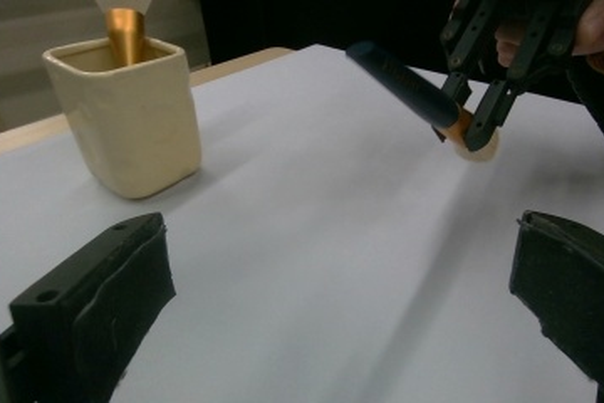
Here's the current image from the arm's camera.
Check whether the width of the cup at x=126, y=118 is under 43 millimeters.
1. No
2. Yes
1

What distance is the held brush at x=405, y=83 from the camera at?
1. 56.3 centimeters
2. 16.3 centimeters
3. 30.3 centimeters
2

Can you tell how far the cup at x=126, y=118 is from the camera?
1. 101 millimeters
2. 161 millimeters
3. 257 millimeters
3

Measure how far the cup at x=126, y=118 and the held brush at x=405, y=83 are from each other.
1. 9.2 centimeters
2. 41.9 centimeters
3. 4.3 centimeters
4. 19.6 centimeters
4

